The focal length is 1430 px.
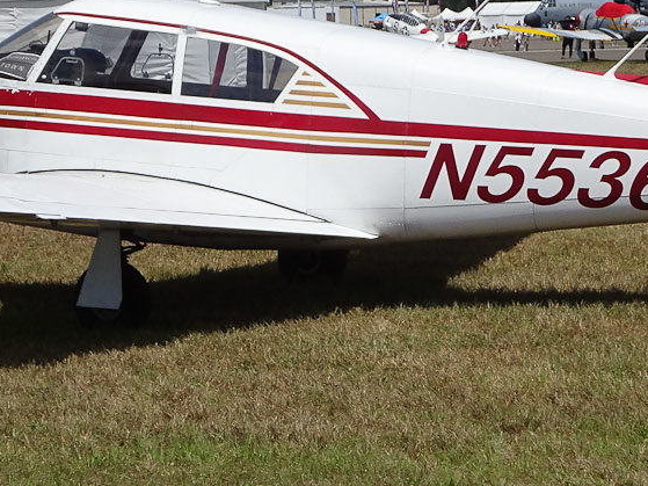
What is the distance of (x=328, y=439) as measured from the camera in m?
6.82

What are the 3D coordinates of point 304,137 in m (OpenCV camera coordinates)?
(-0.13, -0.68, 9.22)

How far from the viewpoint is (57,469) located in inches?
256

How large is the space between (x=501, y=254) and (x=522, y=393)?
4418 millimetres

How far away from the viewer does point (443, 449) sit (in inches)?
262

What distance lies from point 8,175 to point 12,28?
1868 cm

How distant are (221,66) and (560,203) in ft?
7.80

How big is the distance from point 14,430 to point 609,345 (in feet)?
11.5

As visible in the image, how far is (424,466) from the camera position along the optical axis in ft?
21.0

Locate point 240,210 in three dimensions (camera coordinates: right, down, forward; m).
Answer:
(-0.54, -0.21, 9.16)

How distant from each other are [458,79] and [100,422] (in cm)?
334

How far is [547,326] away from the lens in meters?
9.03

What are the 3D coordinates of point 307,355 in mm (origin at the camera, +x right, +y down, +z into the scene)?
(-95, 661, 8445)

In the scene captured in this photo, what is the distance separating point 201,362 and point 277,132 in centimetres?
171

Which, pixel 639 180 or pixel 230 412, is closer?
pixel 230 412

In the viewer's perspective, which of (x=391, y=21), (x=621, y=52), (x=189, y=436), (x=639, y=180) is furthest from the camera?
(x=621, y=52)

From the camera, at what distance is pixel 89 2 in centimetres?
985

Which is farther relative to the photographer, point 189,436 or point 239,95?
point 239,95

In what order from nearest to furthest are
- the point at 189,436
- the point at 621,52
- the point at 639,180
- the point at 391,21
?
1. the point at 189,436
2. the point at 639,180
3. the point at 391,21
4. the point at 621,52

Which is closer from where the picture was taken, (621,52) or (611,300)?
(611,300)

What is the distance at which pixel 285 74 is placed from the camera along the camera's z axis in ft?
30.4

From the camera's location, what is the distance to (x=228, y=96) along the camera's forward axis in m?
9.32

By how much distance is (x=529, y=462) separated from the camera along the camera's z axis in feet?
21.0
